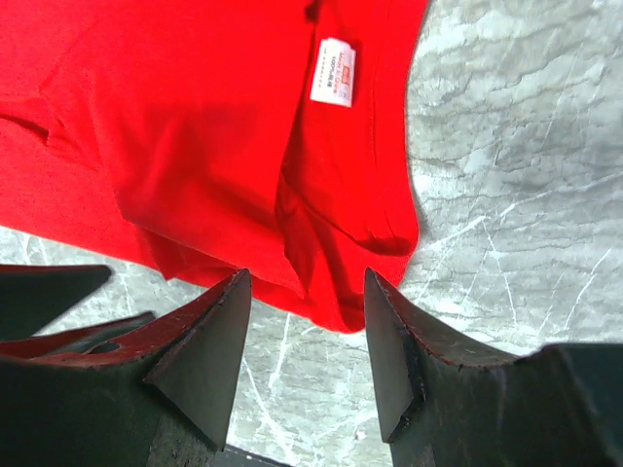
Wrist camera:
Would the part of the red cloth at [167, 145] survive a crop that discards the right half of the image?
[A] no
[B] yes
[B]
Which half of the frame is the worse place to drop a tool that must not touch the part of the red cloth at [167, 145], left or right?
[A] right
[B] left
[B]
